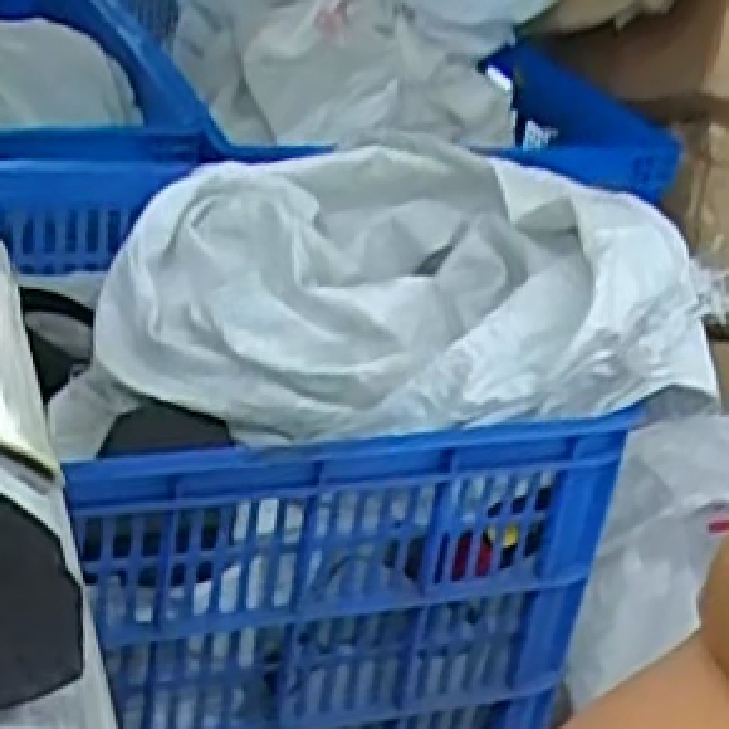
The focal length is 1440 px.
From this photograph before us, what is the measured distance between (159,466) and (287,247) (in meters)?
0.18

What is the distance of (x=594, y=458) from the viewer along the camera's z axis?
84.2cm

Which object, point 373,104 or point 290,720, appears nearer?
point 290,720

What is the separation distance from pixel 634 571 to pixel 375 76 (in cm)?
76.8

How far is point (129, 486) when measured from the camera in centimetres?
72.6

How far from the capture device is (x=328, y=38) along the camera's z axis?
1637 millimetres

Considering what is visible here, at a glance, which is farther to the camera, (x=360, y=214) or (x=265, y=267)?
(x=360, y=214)

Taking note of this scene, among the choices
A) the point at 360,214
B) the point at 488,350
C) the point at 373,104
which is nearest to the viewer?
the point at 488,350

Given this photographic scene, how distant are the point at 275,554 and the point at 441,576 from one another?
0.11m

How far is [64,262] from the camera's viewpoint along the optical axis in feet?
3.40

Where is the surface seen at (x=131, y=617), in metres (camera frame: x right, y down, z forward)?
(-0.125, 0.136, 0.781)

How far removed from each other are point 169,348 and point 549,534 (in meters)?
0.25

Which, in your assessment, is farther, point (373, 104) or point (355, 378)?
point (373, 104)

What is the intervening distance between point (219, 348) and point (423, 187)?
0.22 m

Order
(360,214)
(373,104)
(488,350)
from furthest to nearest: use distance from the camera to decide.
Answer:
(373,104), (360,214), (488,350)

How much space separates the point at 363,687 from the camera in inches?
33.83

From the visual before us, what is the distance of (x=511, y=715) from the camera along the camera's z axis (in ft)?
3.01

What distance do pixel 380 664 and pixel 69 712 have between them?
18.93 inches

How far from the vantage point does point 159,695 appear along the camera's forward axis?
0.80 metres

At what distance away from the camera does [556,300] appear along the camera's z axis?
0.82 m

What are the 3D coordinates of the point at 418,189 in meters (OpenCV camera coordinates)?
(0.037, -0.119, 0.971)

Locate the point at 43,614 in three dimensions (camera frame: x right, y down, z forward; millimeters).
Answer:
(-86, 67, 389)

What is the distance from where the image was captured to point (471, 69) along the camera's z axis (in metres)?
1.69
